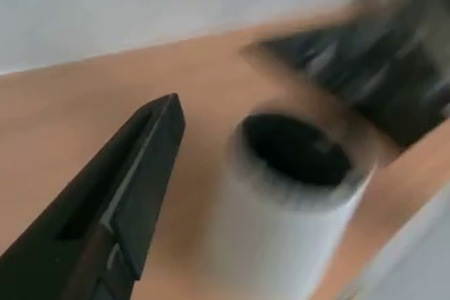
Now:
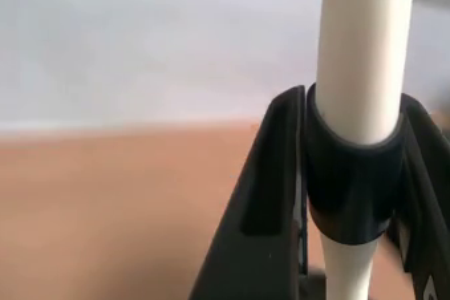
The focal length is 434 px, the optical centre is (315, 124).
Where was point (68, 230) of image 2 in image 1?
[44, 146]
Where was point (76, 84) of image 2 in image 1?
[0, 19]
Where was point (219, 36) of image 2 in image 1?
out of view
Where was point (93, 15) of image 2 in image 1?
out of view
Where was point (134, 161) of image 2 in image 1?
[79, 83]
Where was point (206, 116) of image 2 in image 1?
[131, 35]
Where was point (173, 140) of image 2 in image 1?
[108, 60]
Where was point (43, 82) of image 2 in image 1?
out of view
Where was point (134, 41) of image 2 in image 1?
out of view
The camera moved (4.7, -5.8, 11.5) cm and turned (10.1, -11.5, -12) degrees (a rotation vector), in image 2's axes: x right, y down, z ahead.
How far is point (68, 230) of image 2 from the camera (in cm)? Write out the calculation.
Same point in image 1: (44, 146)
Lens distortion: small
With the camera's turn undone = (44, 146) rotated by (-10.1, 11.5, 12) degrees = (144, 174)
Disparity in x = 144 - 68 = 76 px
Pixels from centre = 144 - 315 = -171 px
Depth = (focal length * move right - pixels from centre * move ahead) / disparity = (434 * 4.7 - (-171) * 11.5) / 76 = (2039.8 - (-1966.5)) / 76 = 4006.3 / 76 = 52.7 cm
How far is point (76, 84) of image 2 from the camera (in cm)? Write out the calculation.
Same point in image 1: (0, 19)
Lens distortion: too large to triangulate
Estimated depth ~ 63.1 cm
